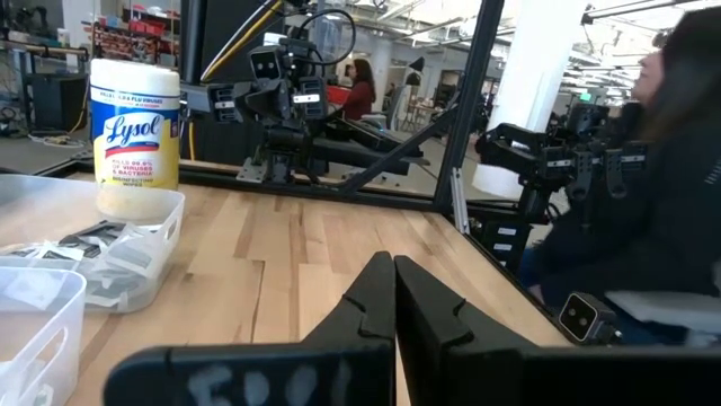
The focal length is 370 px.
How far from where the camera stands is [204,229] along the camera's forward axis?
0.416m

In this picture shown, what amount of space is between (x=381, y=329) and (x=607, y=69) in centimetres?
435.8

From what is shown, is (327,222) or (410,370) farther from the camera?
(327,222)

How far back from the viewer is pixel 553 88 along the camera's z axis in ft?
9.864

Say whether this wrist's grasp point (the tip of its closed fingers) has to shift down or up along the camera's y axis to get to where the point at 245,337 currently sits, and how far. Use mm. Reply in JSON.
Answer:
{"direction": "down", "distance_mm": 82}

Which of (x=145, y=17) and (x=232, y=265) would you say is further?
(x=145, y=17)

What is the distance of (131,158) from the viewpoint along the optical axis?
1.336 feet

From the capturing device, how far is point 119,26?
2.457 metres

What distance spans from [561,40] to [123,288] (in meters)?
3.419

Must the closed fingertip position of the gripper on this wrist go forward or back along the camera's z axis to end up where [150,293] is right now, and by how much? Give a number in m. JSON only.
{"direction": "forward", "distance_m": 0.195}

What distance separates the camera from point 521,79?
3083mm

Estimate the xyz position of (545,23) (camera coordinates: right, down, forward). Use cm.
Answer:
(146.4, -147.2, 290.4)

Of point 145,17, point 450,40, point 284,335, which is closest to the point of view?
point 284,335

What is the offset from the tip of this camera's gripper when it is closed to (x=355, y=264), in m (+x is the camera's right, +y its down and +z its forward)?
(-0.019, 0.045, 0.294)

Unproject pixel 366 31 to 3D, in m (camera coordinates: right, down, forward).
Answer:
(0.031, -1.739, 3.605)

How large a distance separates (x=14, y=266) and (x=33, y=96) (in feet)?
11.017

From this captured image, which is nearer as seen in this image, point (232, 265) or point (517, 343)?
point (517, 343)

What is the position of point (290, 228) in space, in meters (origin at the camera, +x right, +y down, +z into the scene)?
(-0.091, 0.027, 0.451)

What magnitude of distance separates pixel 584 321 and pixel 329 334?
41.1 centimetres

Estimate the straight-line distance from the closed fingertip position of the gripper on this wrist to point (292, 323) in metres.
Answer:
0.221

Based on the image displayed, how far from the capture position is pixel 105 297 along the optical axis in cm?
27.8

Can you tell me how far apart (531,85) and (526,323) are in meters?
3.170

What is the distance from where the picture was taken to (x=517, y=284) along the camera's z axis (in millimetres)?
424

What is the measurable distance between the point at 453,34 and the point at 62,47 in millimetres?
3242

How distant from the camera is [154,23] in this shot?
245.6 cm

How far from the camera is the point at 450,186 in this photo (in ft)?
1.999

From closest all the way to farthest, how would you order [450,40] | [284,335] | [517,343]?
[517,343] → [284,335] → [450,40]
